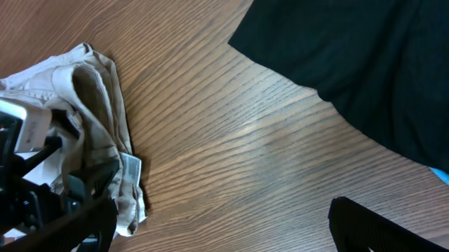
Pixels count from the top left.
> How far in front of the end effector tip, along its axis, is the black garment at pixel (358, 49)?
Approximately 13.5cm.
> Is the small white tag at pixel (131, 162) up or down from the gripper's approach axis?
Go down.
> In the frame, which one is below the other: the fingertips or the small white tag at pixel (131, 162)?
In the frame, the fingertips are below the small white tag at pixel (131, 162).
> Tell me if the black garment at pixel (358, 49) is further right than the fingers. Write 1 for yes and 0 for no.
1
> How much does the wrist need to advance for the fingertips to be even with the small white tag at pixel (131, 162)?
About 17.9cm.
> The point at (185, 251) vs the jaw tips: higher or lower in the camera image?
The point at (185, 251) is lower in the camera image.
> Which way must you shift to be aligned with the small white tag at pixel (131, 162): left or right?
Looks like left.
